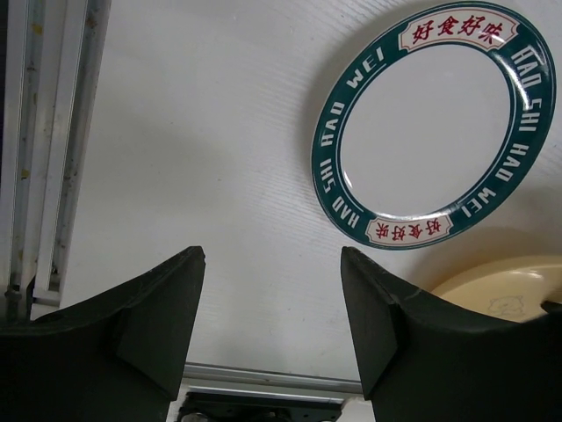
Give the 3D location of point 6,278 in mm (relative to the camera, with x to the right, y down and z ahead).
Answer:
(-258, 58, 317)

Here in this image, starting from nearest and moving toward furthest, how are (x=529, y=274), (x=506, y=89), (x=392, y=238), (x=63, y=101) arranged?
(x=63, y=101)
(x=506, y=89)
(x=392, y=238)
(x=529, y=274)

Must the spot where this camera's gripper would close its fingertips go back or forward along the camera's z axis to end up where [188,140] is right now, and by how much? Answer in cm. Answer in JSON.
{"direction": "forward", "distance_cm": 7.9}

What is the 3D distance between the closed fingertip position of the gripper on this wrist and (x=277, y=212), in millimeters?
122

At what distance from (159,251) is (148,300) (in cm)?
19.0

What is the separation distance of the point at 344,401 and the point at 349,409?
2.0 cm

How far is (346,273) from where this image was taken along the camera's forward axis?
0.14 meters

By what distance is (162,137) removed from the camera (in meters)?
0.23

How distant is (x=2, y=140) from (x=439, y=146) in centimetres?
32.5

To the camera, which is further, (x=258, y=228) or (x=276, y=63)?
(x=258, y=228)

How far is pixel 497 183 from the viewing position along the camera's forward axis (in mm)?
275

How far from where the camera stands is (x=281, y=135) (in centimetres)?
23.7

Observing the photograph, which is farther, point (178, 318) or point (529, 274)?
point (529, 274)

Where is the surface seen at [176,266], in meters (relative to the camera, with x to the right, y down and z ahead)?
(-0.036, 0.017, 0.116)

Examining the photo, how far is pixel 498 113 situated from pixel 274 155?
0.17 meters

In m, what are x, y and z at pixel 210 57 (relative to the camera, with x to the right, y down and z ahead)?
(-0.044, -0.094, 0.204)

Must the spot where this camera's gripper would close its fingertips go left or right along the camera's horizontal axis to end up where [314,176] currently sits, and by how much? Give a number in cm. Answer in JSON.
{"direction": "right", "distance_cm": 2.8}

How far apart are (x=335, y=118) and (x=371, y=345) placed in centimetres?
16.1

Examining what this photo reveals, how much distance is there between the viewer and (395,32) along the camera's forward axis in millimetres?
199

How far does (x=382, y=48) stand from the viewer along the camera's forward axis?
0.20 m

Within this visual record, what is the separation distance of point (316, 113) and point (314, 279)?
151 millimetres

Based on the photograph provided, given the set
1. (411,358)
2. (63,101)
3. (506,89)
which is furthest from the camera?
(506,89)

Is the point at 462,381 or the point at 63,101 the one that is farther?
the point at 63,101

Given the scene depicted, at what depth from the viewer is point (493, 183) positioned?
0.906 feet

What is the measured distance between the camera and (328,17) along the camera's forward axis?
0.663 ft

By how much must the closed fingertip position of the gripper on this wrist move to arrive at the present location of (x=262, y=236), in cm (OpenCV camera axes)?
(-1.2, 0.1, 13.1)

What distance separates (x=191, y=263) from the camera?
0.13 metres
